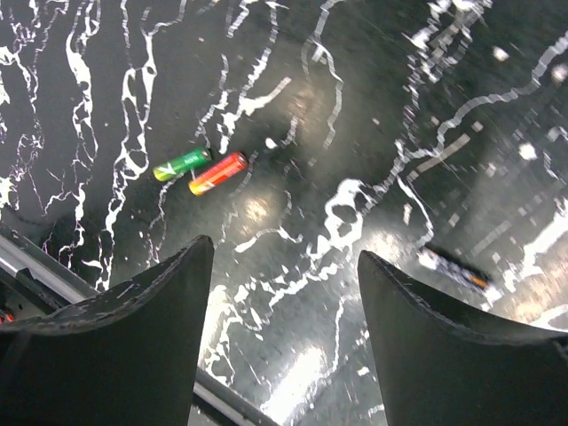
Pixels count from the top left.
Relative to the camera, point (x=224, y=114) sits at a depth of 22 centimeters.
The range from the camera to point (x=222, y=343) is 27 centimeters.
The vector from point (x=90, y=29) to point (x=224, y=114) has a length of 12 centimeters.
